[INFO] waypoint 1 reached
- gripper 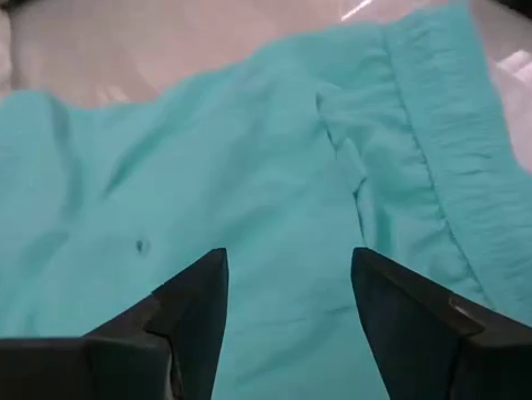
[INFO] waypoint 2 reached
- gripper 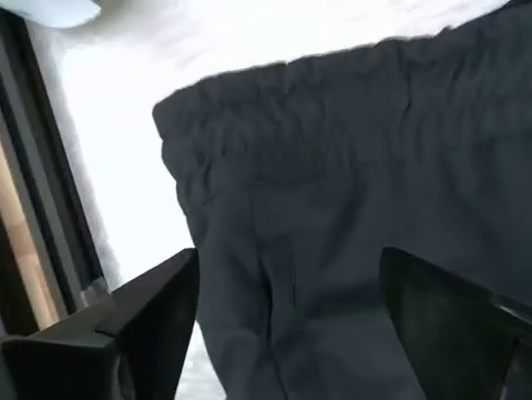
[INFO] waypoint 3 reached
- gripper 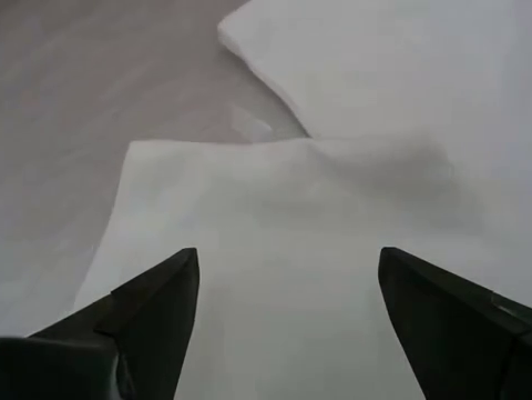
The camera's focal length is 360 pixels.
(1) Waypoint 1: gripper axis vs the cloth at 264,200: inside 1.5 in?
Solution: yes
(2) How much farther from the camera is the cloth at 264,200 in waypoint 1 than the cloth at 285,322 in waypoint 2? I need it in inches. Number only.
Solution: 2.8
